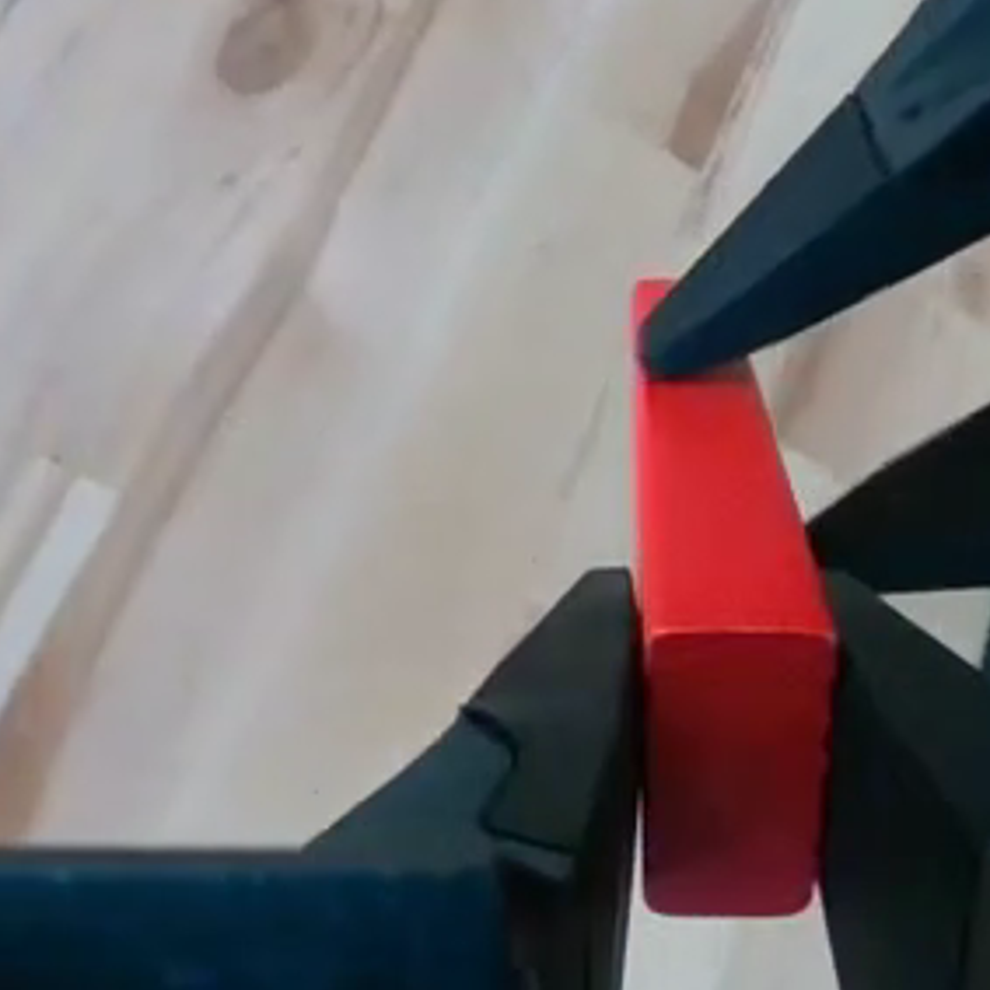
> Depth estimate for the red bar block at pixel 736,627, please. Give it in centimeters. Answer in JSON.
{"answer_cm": 8}
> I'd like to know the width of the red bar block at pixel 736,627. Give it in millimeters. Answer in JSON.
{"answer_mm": 14}
